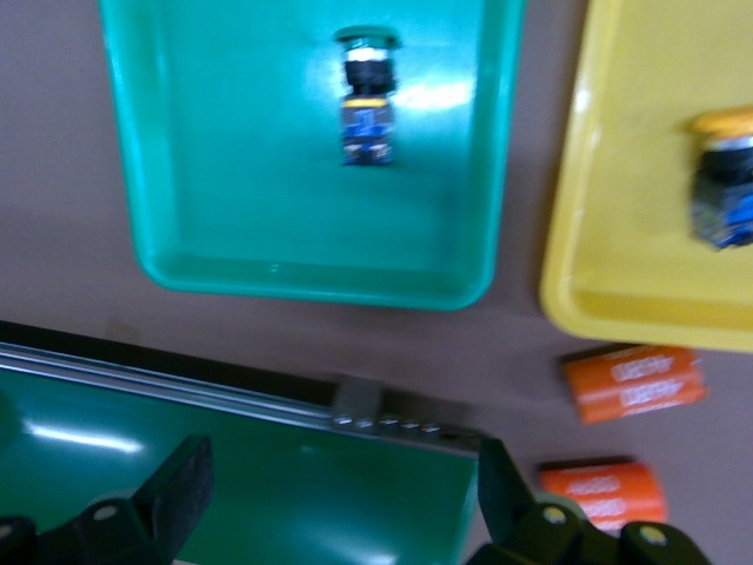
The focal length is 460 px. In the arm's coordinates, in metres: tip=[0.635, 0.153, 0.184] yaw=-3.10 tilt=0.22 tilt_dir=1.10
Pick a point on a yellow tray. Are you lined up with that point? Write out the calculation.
Yellow tray: at (628, 273)
Going straight down, the gripper lands at: (386, 300)
Gap right in the image ≈ 0.169 m
Gap up in the image ≈ 0.017 m
Image right, in the arm's axes = (cos(yaw), sin(yaw)) = (cos(-3.10), sin(-3.10)) = (-0.999, -0.042)
Image up, in the arm's axes = (-sin(yaw), cos(yaw)) = (0.042, -0.999)
Move = gap right · image right + gap up · image up = 0.169 · (-0.999, -0.042) + 0.017 · (0.042, -0.999) = (-0.168, -0.024) m
Target = tip + move = (0.635, 0.153) + (-0.168, -0.024) = (0.467, 0.129) m
Distance to move = √((-0.168)² + (-0.024)²) = 0.170 m
Lined up (within 0.02 m)? 0.170 ≥ 0.02, so no
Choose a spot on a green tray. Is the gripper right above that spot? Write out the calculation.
Green tray: at (247, 205)
Going straight down, the gripper lands at: (386, 300)
Gap right in the image ≈ -0.102 m
Gap up in the image ≈ 0.063 m
Image right, in the arm's axes = (cos(yaw), sin(yaw)) = (cos(-3.10), sin(-3.10)) = (-0.999, -0.042)
Image up, in the arm's axes = (-sin(yaw), cos(yaw)) = (0.042, -0.999)
Move = gap right · image right + gap up · image up = -0.102 · (-0.999, -0.042) + 0.063 · (0.042, -0.999) = (0.105, -0.059) m
Target = tip + move = (0.635, 0.153) + (0.105, -0.059) = (0.740, 0.094) m
Distance to move = √(0.105² + (-0.059)²) = 0.120 m
Lined up (within 0.02 m)? 0.120 ≥ 0.02, so no
